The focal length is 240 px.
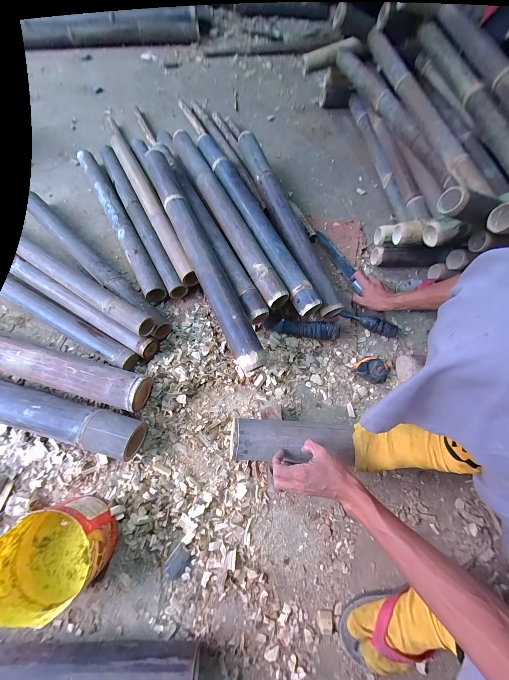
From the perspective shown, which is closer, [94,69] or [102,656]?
[102,656]

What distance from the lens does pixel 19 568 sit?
39.9 cm

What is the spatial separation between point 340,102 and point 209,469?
1361 millimetres

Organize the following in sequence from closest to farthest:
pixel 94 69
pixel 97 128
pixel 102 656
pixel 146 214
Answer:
pixel 102 656
pixel 146 214
pixel 97 128
pixel 94 69

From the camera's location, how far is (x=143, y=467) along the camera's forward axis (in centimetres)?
49.2

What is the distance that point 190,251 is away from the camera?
1.797 ft

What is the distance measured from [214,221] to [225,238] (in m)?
0.061

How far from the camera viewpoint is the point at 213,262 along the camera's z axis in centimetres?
53.8

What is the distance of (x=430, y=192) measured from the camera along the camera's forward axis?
0.607 m

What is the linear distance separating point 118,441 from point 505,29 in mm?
1447

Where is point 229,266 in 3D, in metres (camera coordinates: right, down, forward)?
(-0.061, -0.177, 0.567)

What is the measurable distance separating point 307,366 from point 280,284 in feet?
0.680

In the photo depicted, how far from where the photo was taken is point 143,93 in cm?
101.7

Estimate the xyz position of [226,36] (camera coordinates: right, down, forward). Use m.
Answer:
(-0.172, -1.840, 1.437)

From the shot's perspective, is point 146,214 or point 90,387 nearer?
point 90,387

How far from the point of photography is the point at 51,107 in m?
0.958

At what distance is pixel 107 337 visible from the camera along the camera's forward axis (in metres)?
0.559

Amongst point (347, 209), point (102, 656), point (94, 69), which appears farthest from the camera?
point (94, 69)

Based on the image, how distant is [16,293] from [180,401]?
1.623 feet

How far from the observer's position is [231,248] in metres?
0.599

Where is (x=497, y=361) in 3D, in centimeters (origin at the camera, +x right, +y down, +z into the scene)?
(14.3, 1.2, 13.9)

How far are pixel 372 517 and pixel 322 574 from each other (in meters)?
0.235

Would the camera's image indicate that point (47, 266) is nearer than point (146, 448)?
No
